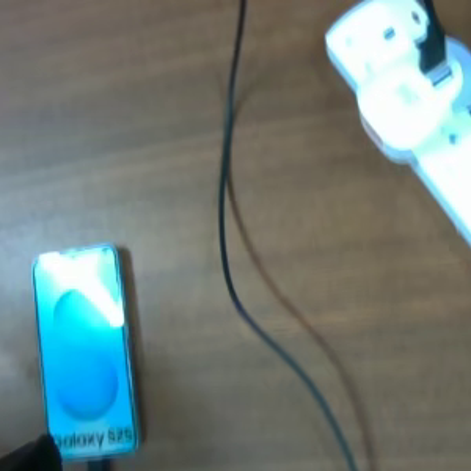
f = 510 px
- Which side of the white adaptor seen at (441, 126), right or left in the camera view, faces away from the phone?
= right
- If you stood behind the camera looking the way it points, which hand would be on the side of the white adaptor: left or right?
= right
- Suppose a fan blew on the phone from the side that faces the centre of the picture. Which way would it get pushed, left or right?
= left
- In a Cartesian frame with y pointing up over the image, would subtracting the y of the phone from the y of the white adaptor give a negative or positive number?
= positive
